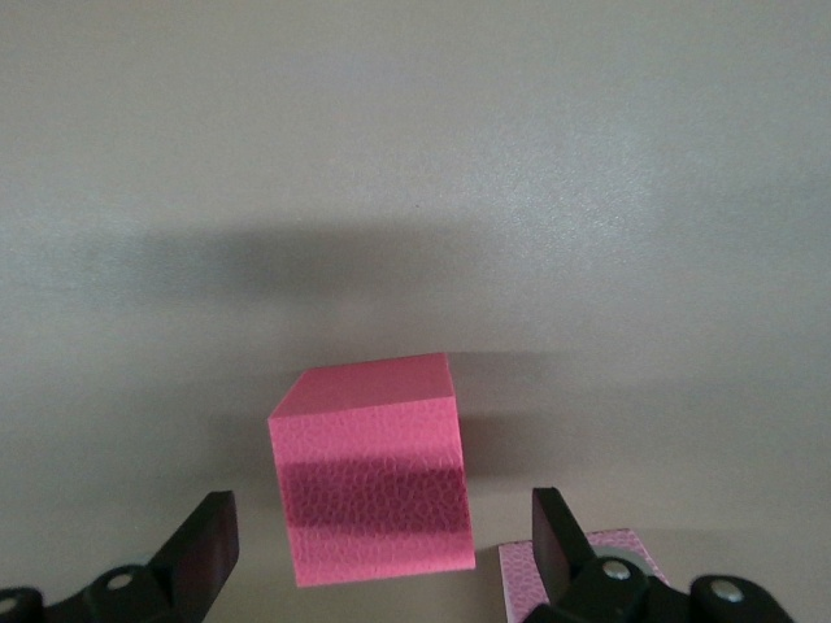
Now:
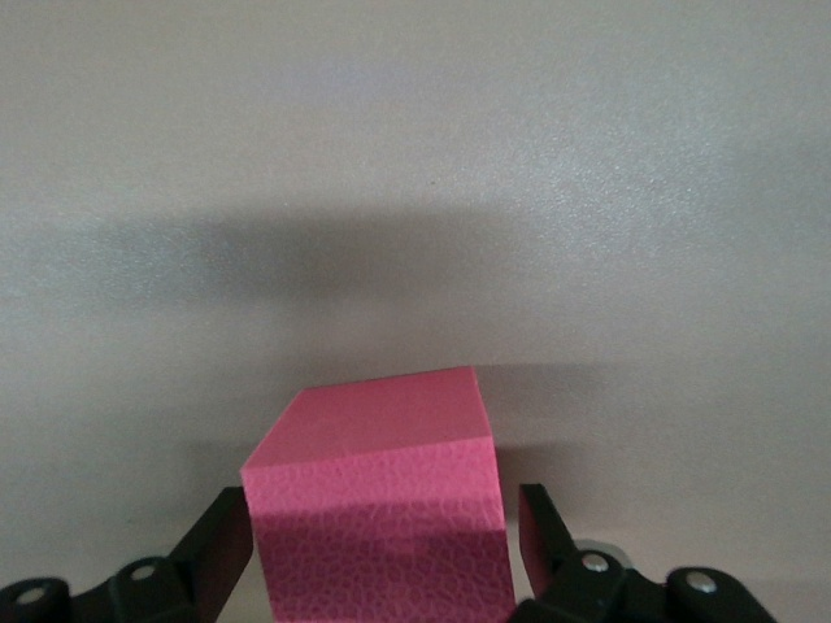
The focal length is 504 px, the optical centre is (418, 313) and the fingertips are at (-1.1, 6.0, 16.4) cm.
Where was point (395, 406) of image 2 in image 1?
[383, 380]
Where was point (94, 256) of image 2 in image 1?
[139, 256]
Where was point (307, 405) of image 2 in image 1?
[313, 378]
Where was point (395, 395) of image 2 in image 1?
[383, 371]
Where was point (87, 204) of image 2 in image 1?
[136, 214]
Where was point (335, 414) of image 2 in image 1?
[336, 384]
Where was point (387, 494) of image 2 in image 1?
[376, 439]
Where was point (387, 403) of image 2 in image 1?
[377, 377]
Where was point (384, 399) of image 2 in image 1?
[375, 374]
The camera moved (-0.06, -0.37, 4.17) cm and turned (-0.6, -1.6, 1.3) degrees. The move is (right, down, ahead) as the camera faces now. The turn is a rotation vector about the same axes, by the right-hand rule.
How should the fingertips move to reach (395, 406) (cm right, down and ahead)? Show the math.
Same point in image 1: (383, 380)
Lens distortion: small
Corrected for the turn = (383, 380) rotated by (0.6, 1.6, -1.3) degrees = (399, 375)
Parallax in y = 375 - 406 = -31 px
Pixels from centre = 375 - 313 = 62 px
Depth = (focal length * move down - pixels from centre * move ahead) / parallax = (504 * (-0.37) - 62 * 4.17) / (-31) = (-186.48 - 258.54) / (-31) = -445.02 / (-31) = 14.4 cm
Right of the camera = (x - centre x) * depth / focal length = (395 - 418) * 14.4 / 504 = -0.7 cm
Down from the camera = (y - centre y) * depth / focal length = (406 - 313) * 14.4 / 504 = 2.7 cm
From the fingertips = (right, down, depth) - fingertips = (-0.7, 2.7, 14.4) - (-1.1, 6.0, 16.4) = (0.4, -3.3, -2.0) cm
Between the fingers? no
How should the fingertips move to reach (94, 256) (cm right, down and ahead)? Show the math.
Same point in image 1: (139, 256)
Lens distortion: small
Corrected for the turn = (139, 256) rotated by (0.6, 1.6, -1.3) degrees = (156, 258)
Parallax in x = 156 - 94 = 62 px
Pixels from centre = 156 - 418 = -262 px
Depth = (focal length * move right - pixels from centre * move ahead) / parallax = (504 * (-0.06) - (-262) * 4.17) / 62 = (-30.24 - (-1092.54)) / 62 = 1062.3 / 62 = 17.1 cm
Right of the camera = (x - centre x) * depth / focal length = (94 - 418) * 17.1 / 504 = -11.0 cm
Down from the camera = (y - centre y) * depth / focal length = (256 - 313) * 17.1 / 504 = -1.9 cm
From the fingertips = (right, down, depth) - fingertips = (-11.0, -1.9, 17.1) - (-1.1, 6.0, 16.4) = (-9.9, -7.9, 0.7) cm
Between the fingers? no
